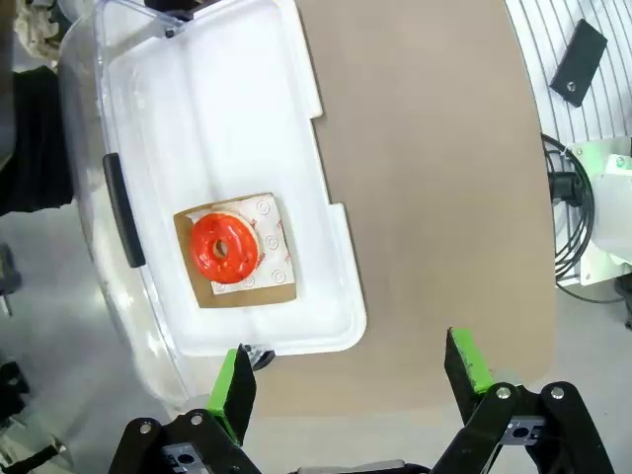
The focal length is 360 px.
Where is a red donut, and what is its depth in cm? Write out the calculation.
Pixel: (224, 246)
Edges: (224, 211), (224, 282)
Size in the image = 282 - 211 = 71 px
Real size: about 8.8 cm
Distance from the camera = focal length * real size / size in the image = 360 * 8.8 / 71 = 44.6 cm
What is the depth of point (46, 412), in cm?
230.2
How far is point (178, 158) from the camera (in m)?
0.44
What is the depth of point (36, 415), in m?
2.41
